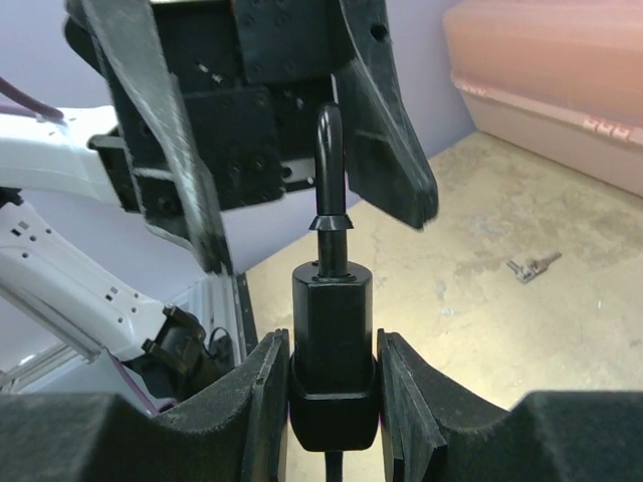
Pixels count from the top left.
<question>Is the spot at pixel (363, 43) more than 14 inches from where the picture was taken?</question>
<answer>no</answer>
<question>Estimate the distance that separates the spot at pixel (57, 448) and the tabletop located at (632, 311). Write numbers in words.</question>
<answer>twenty inches</answer>
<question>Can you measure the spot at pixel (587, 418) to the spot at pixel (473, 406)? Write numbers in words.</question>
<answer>two inches</answer>
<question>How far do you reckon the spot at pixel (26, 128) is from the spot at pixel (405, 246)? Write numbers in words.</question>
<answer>nineteen inches</answer>
